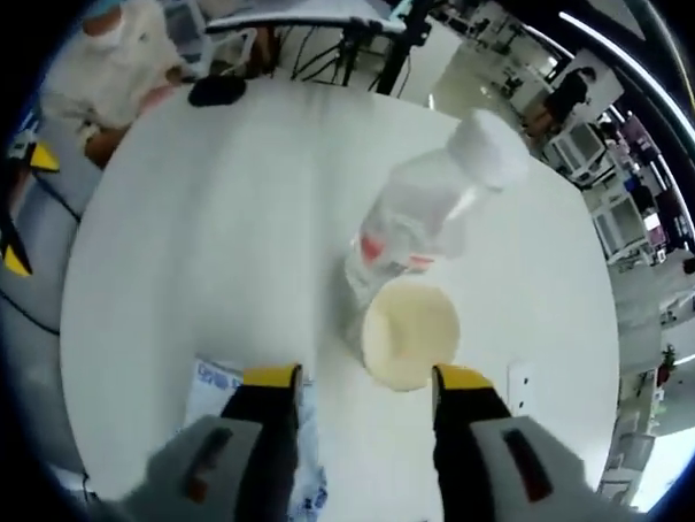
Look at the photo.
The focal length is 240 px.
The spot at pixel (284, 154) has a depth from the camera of 25.5 centimeters.
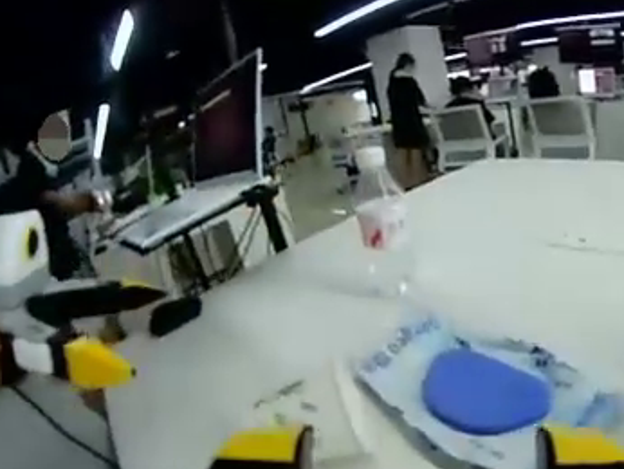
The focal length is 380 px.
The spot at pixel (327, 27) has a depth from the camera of 498.9 centimeters.
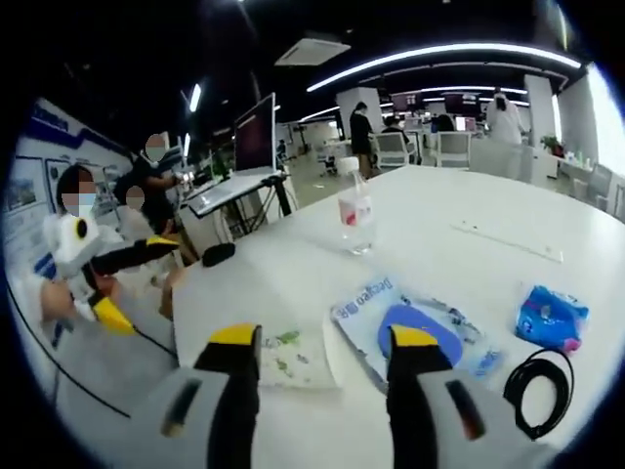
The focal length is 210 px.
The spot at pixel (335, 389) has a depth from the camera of 17.1 centimeters.
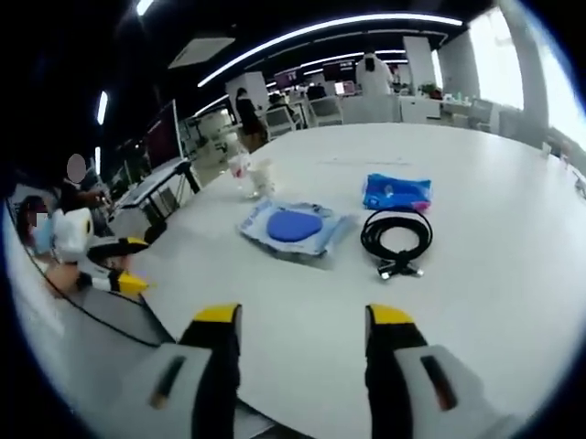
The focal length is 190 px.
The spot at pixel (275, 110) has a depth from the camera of 257.2 centimeters.
